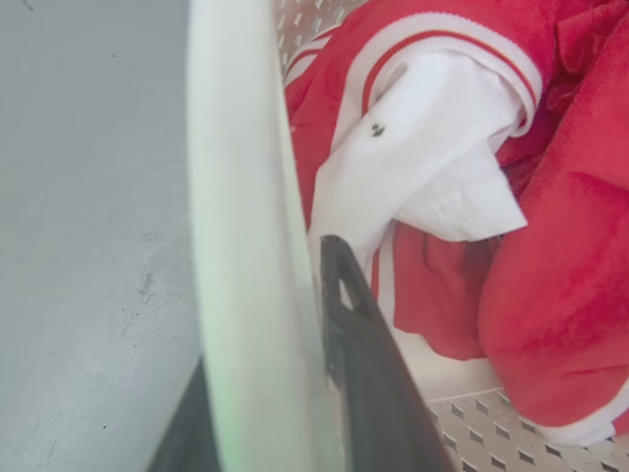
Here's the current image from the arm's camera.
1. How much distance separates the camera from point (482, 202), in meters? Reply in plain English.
The camera sees point (482, 202) at a depth of 0.152 meters.
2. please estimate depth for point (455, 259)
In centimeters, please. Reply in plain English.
Point (455, 259) appears at a camera distance of 20.3 centimeters.
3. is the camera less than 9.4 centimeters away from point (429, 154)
no
